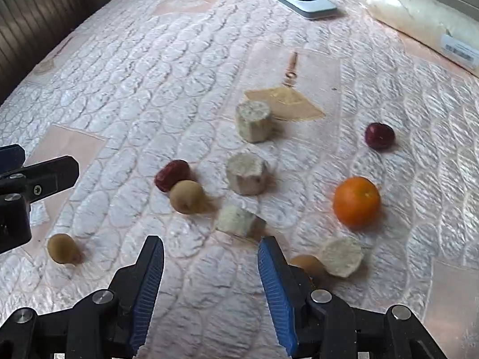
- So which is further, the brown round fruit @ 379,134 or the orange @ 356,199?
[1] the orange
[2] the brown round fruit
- [2]
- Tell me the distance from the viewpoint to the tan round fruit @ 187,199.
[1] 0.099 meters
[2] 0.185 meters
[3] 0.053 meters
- [2]
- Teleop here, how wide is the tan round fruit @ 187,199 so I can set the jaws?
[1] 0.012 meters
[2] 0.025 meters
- [2]
